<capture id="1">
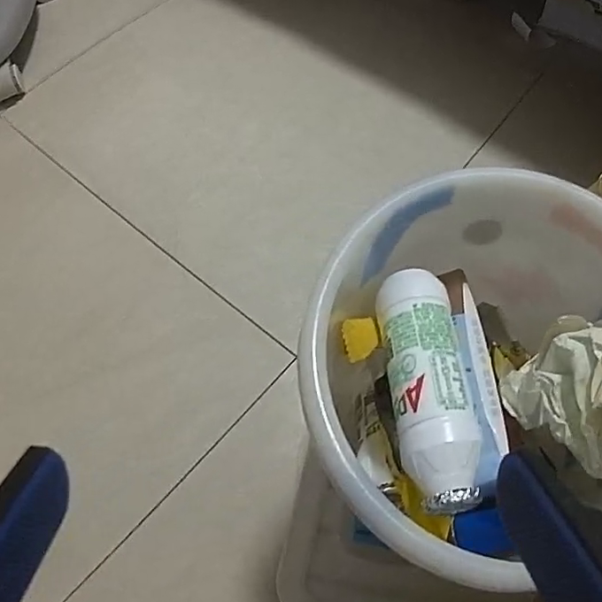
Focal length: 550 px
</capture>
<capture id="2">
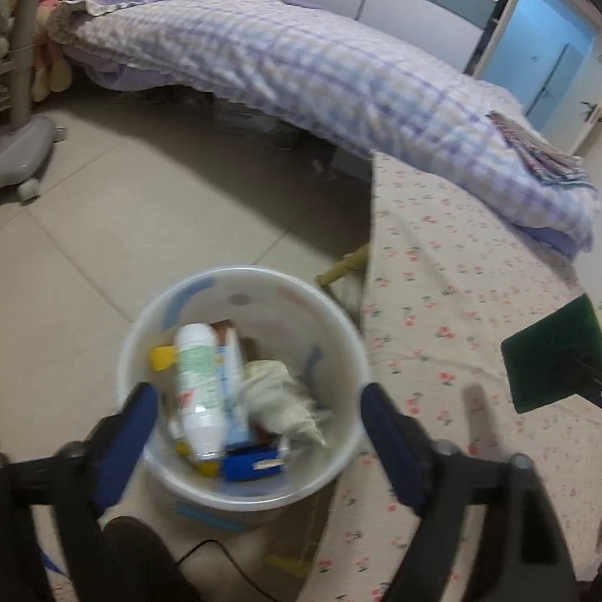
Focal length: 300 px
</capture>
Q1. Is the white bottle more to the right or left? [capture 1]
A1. Right

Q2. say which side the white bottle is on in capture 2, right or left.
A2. Left

